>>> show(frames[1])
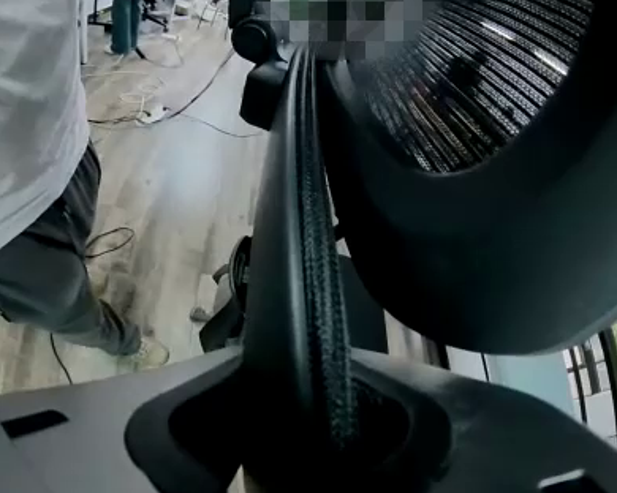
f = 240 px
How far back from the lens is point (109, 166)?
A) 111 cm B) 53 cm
A) 111 cm
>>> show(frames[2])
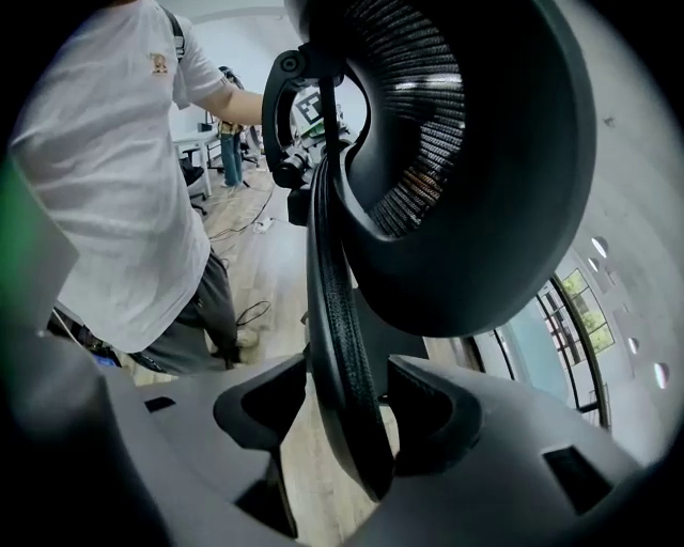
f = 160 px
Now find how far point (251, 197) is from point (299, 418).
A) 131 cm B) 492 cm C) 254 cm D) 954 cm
C) 254 cm
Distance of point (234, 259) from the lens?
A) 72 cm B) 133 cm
B) 133 cm
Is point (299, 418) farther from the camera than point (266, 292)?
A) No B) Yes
A) No
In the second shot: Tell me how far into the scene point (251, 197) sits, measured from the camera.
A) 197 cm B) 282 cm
A) 197 cm
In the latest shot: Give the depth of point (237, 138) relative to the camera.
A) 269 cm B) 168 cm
B) 168 cm
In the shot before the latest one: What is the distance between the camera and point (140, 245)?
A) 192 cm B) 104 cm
B) 104 cm
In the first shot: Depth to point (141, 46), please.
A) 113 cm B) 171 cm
B) 171 cm
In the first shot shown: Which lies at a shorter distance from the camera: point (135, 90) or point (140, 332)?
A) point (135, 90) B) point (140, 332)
B) point (140, 332)
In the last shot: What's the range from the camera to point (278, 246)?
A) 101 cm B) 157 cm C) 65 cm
B) 157 cm
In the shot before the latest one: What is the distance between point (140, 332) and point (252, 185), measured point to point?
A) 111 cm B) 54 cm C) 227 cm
A) 111 cm
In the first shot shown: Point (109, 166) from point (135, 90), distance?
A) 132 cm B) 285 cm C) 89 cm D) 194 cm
C) 89 cm
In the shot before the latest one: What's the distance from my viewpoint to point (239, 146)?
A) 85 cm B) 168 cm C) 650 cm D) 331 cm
B) 168 cm
